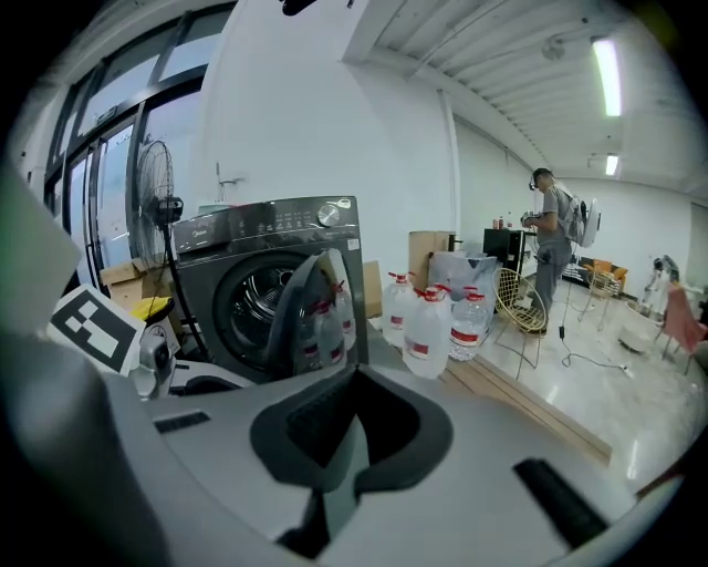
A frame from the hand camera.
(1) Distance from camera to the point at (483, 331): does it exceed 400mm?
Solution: Yep.
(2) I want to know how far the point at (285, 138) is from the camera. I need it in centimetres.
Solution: 94.8cm.
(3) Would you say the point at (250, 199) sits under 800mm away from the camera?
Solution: Nope.
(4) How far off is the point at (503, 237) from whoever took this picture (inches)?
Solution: 62.0in.
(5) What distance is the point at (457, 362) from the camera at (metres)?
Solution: 1.067m.
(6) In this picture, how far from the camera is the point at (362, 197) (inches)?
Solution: 49.6in.
